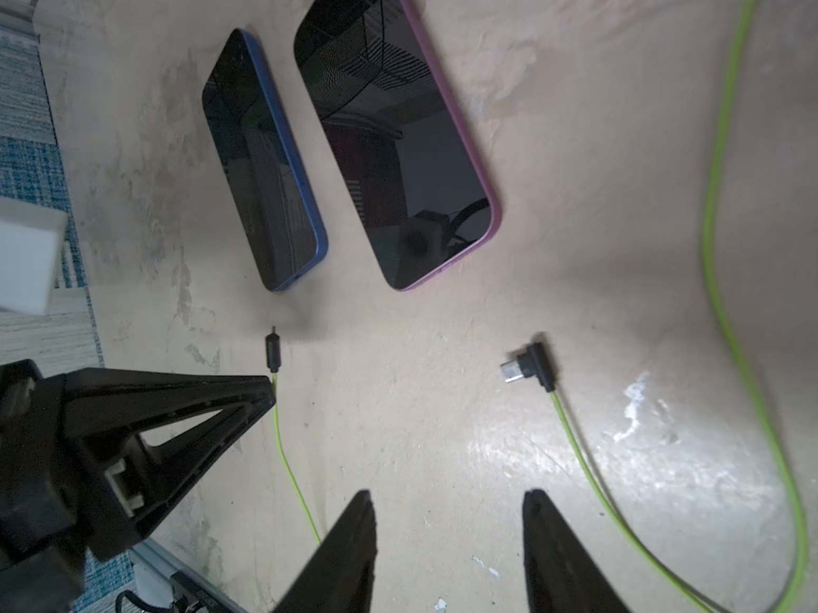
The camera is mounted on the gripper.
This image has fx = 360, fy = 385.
Q1. In this image, how far are the gripper's fingertips from the purple-rimmed phone near column 397, row 135? [centimetres] Tell me briefly.
A1. Estimated at 15.8 cm.

Q2. Is the blue-edged phone near column 260, row 159 sitting left or right of the fingertips? Tell me briefly.
A2. It's left for the blue-edged phone near column 260, row 159.

Q3. Which vertical way does the arm shift, in its camera's picture, to aim straight at the blue-edged phone near column 260, row 159? Use a full sentence.
A3. It has to go up to point at the blue-edged phone near column 260, row 159.

Q4. What distance separates the blue-edged phone near column 260, row 159 from the camera? [centimetres] Tell me briefly.
A4. It's roughly 24.0 cm from the lens.

